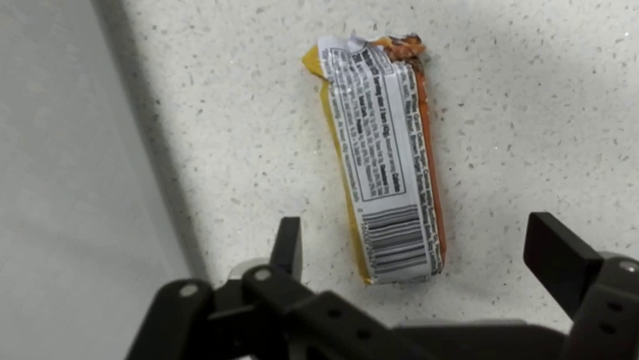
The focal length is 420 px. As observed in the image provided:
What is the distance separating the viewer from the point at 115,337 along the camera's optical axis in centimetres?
23.0

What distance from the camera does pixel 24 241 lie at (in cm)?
21.0

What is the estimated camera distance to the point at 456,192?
0.674 ft

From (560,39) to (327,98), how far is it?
0.108 meters

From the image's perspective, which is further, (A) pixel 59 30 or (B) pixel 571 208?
(B) pixel 571 208

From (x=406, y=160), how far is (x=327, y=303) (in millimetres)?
94

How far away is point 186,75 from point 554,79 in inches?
6.53

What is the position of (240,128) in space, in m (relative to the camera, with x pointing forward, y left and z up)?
(0.195, 0.037, 0.024)

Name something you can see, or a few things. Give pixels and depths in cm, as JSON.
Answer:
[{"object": "orange bar", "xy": [383, 165], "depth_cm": 17.3}]

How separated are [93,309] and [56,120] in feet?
0.327

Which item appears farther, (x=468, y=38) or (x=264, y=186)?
(x=264, y=186)

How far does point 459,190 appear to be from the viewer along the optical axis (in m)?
0.205

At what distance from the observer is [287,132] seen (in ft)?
0.643

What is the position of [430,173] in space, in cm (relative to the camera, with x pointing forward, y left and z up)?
(18.2, -4.9, 0.3)

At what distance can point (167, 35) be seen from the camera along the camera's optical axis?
0.182 meters

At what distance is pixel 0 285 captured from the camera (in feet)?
0.718

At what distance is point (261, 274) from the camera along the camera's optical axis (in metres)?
0.112
